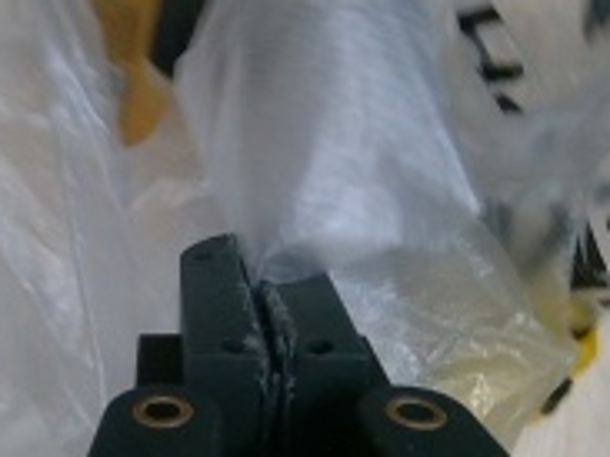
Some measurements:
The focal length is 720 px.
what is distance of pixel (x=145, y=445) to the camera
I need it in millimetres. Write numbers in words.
Sixty-three millimetres

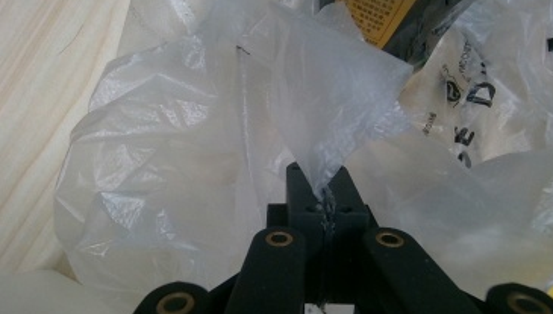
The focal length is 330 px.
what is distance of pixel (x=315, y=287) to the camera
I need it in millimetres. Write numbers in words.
Eighty-two millimetres

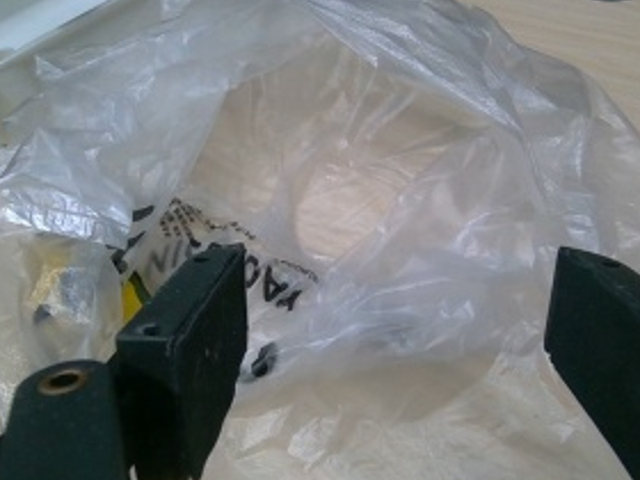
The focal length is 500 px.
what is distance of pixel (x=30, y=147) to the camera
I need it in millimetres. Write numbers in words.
Two hundred fifteen millimetres

